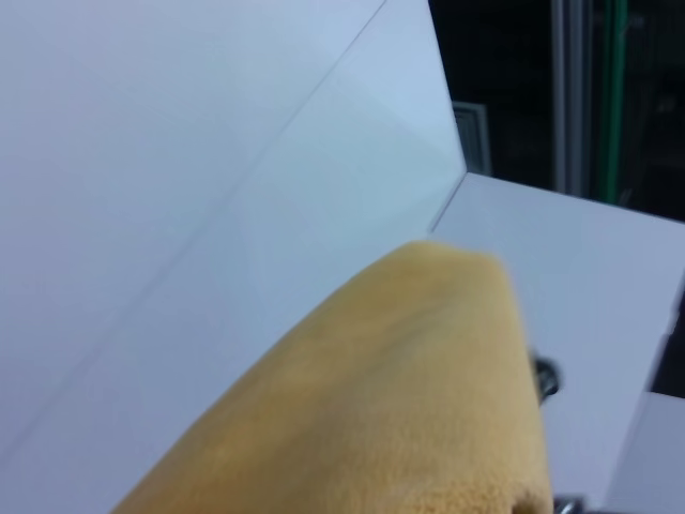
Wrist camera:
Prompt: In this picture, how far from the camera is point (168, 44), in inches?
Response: Somewhere near 22.0 inches.

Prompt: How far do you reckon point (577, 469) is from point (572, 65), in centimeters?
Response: I'd say 189.2 centimeters.

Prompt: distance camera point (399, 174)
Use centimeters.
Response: Point (399, 174) sits about 97.4 centimeters away.

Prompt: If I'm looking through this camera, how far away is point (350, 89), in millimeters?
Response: Depth: 810 millimeters.

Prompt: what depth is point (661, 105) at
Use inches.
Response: It's roughly 97.2 inches from the lens.

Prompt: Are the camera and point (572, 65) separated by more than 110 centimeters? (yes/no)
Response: yes

